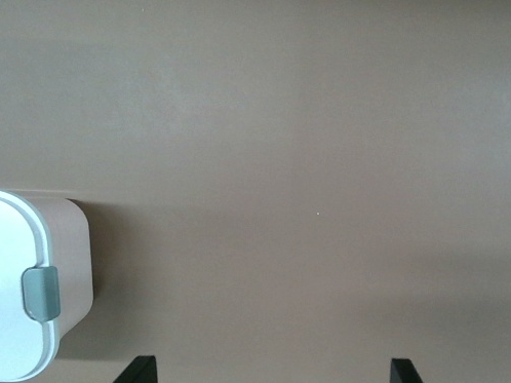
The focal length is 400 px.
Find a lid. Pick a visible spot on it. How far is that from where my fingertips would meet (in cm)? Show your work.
Where the fingertips would meet: at (277, 369), depth ≈ 16.4 cm
Lid: at (15, 276), depth ≈ 45.4 cm
Ahead = object depth - fingertip depth = 45.4 - 16.4 = 29.0 cm
Right of the fingertips ≈ -32.2 cm
Down from the fingertips ≈ 0.1 cm
Straight-line distance = √(ahead² + right² + down²) = √(29.0² + (-32.2)² + 0.1²) = 43.3 cm
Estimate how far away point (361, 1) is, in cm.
54.8
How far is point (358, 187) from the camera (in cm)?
58.8
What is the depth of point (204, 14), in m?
0.554
